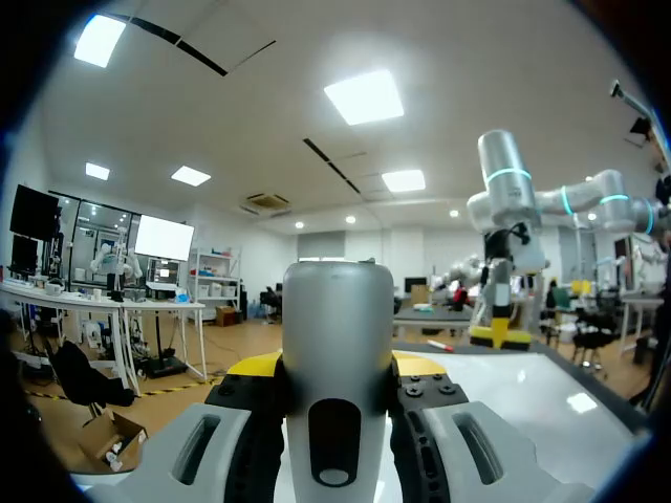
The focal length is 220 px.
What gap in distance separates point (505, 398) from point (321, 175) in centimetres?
340.4

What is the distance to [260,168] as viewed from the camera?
115.99 inches

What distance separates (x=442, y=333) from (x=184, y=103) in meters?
5.323

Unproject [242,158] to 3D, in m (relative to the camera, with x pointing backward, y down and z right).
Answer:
(-2.637, -1.392, -1.356)

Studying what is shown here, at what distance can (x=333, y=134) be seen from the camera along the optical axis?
2.255 metres

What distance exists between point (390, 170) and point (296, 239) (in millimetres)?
3768

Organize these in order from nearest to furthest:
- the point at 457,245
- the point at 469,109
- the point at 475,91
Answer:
the point at 475,91
the point at 469,109
the point at 457,245

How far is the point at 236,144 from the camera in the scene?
2290 mm

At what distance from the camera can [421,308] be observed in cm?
206.2

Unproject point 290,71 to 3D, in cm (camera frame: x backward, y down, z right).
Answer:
(-133.0, -157.2, -41.7)

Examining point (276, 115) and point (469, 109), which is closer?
point (469, 109)

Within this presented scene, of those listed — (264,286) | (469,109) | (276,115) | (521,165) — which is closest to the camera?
(521,165)

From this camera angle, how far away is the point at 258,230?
5.391 meters

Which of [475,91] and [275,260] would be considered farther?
[275,260]

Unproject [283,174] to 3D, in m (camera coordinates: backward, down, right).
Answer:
(-3.183, -1.312, -0.883)

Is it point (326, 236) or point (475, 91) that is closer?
point (475, 91)

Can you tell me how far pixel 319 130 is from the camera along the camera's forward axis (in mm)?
2176

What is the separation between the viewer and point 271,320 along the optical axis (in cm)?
500.7

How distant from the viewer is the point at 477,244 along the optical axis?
14.204 feet

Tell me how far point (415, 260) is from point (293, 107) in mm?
4054

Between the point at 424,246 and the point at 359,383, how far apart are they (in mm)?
5148

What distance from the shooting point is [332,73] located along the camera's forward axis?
1.382 metres

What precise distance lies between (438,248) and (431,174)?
2180 mm
